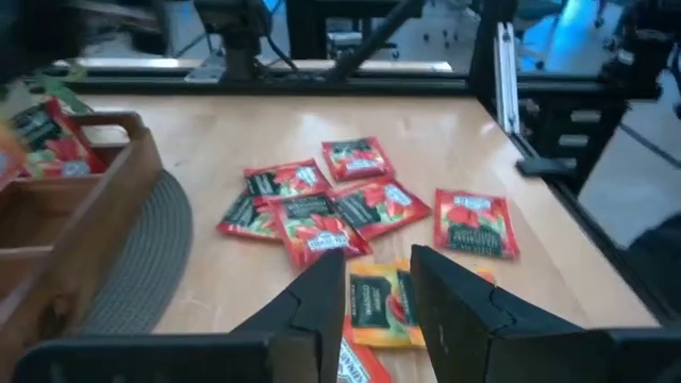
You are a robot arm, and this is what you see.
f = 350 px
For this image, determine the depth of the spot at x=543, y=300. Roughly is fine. Roughly 24 centimeters from the viewpoint.
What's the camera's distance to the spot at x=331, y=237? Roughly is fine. About 27 centimeters.
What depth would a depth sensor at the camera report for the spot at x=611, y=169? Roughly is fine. The depth is 184 centimeters.
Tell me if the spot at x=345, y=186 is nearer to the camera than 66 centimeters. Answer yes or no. Yes
